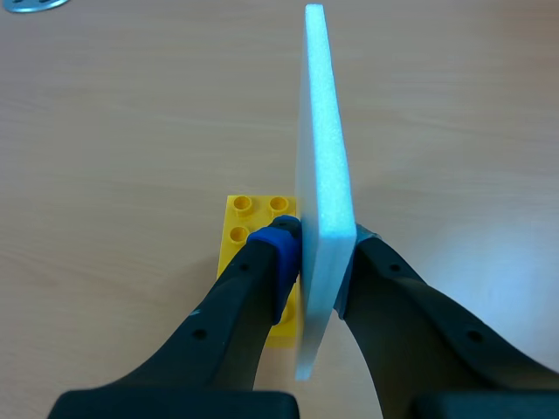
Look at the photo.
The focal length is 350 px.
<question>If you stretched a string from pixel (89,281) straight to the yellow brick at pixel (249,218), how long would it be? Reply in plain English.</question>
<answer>In the real scene, pixel (89,281) and the yellow brick at pixel (249,218) are separated by 94 millimeters, point to point.</answer>
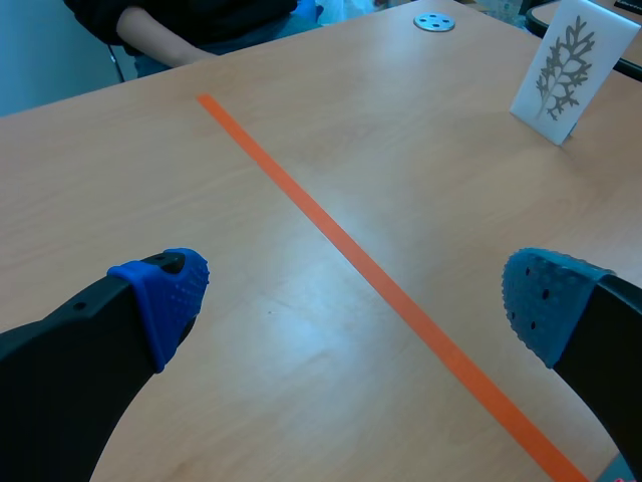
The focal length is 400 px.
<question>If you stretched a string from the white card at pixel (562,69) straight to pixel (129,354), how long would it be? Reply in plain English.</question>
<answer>In the real scene, the white card at pixel (562,69) and pixel (129,354) are separated by 560 millimeters, point to point.</answer>
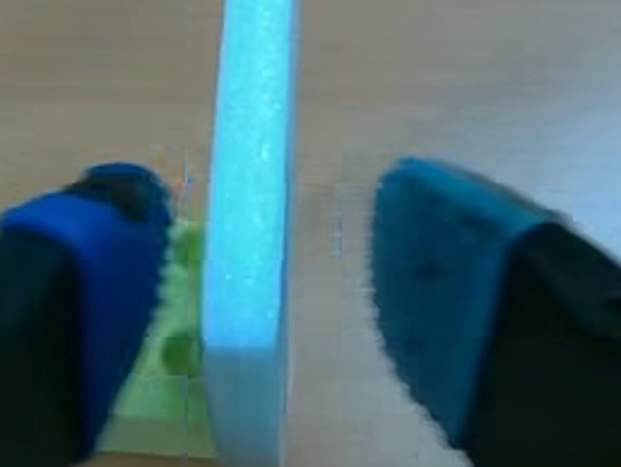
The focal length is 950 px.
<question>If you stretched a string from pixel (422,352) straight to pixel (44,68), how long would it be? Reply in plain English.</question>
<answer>In the real scene, pixel (422,352) and pixel (44,68) are separated by 92 millimeters, point to point.</answer>
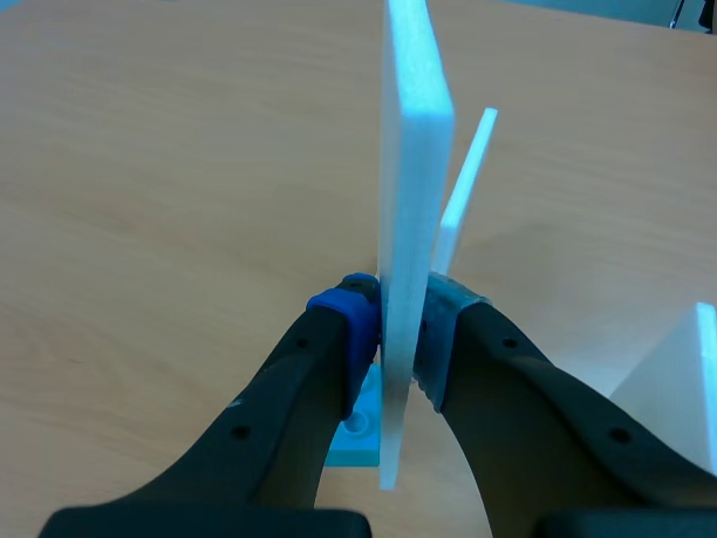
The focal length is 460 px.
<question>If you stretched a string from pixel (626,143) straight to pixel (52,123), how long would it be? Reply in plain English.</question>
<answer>In the real scene, pixel (626,143) and pixel (52,123) are separated by 431 millimeters, point to point.</answer>
